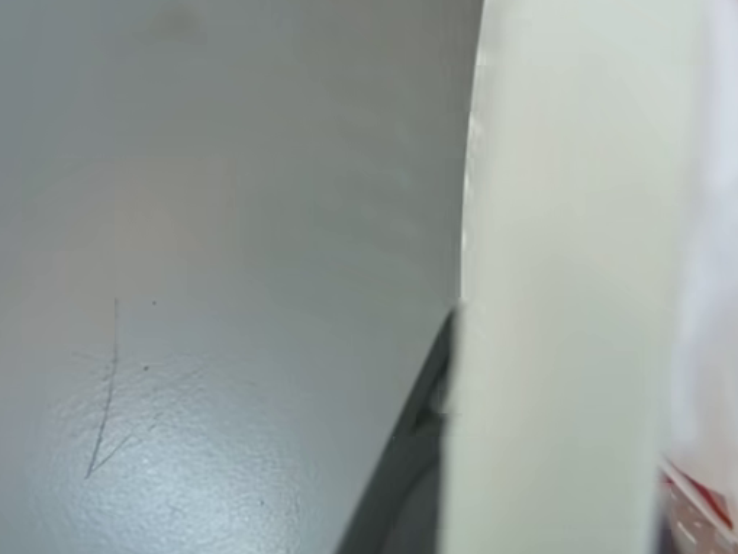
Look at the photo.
What's the z-distance of pixel 409,35 from the camera? Write numbers in words. one hundred eighty-eight millimetres
depth from camera for pixel 26,499
Write numbers in words. two hundred fifteen millimetres
Need depth of pixel 287,5 from the camera. Write numbers in words. one hundred eighty-four millimetres
What's the distance to pixel 338,231 from the camera position? Write numbers in words. two hundred one millimetres
I'd like the distance from the camera to pixel 342,366. Write numbers in words. two hundred eleven millimetres
Report the depth value at pixel 400,296. Write numbers in words. two hundred six millimetres
How far is pixel 409,35 away from pixel 338,231? Write numbers in words. fifty-six millimetres
